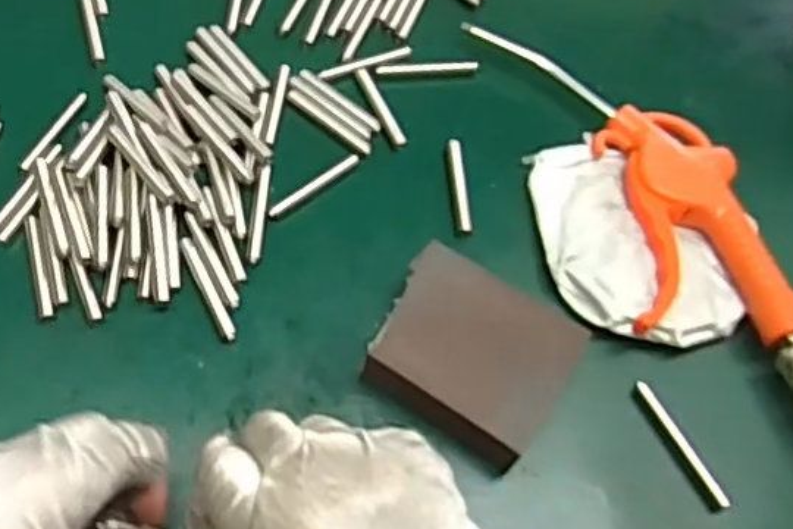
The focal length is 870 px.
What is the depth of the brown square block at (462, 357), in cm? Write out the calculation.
Opposite edges: (389, 312), (555, 406)
Physical size ≈ 8.6 cm
Apparent size = √((555 - 389)² + (406 - 312)²) = 191 px
Depth = focal length · physical size / apparent size = 870 · 8.6 / 191 = 39.2 cm
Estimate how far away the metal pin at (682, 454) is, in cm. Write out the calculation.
Opposite edges: (635, 381), (725, 510)
Physical size ≈ 6.8 cm
Apparent size = √((725 - 635)² + (510 - 381)²) = 157 px
Depth = focal length · physical size / apparent size = 870 · 6.8 / 157 = 37.7 cm
